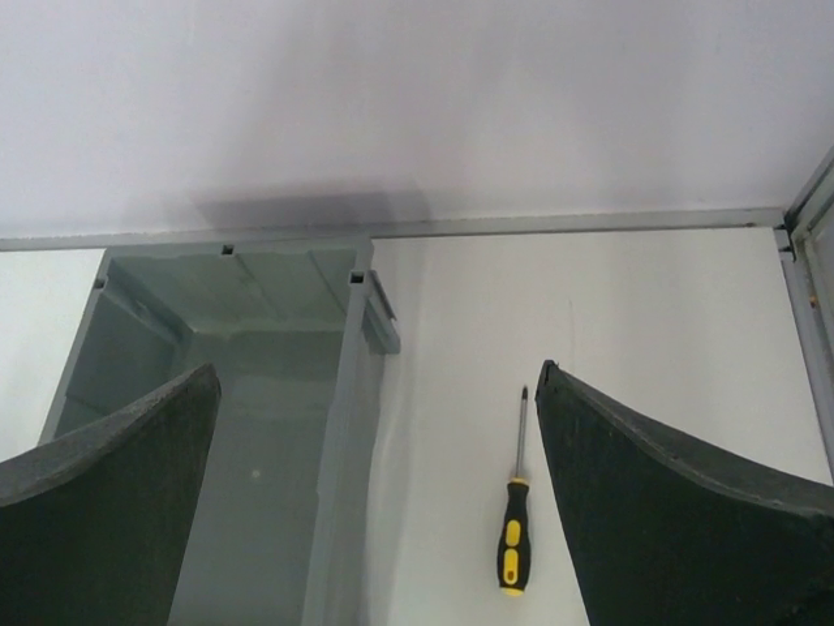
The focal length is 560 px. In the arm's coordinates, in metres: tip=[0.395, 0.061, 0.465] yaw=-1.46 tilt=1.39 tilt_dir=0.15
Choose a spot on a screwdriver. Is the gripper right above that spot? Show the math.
Screwdriver: at (511, 535)
Where the gripper would land: (483, 547)
Error right in the picture ≈ 0.028 m
Error up in the picture ≈ 0.007 m
Picture right, in the arm's axes = (cos(yaw), sin(yaw)) = (cos(-1.46), sin(-1.46)) = (0.111, -0.994)
Picture up, in the arm's axes = (-sin(yaw), cos(yaw)) = (0.994, 0.111)
Move = error right × picture right + error up × picture up = 0.028 × (0.111, -0.994) + 0.007 × (0.994, 0.111) = (0.010, -0.027) m
Target = tip + move = (0.395, 0.061) + (0.010, -0.027) = (0.405, 0.034) m
Distance to move = √(0.010² + (-0.027)²) = 0.029 m
Lined up (within 0.02 m)? 0.029 ≥ 0.02, so no
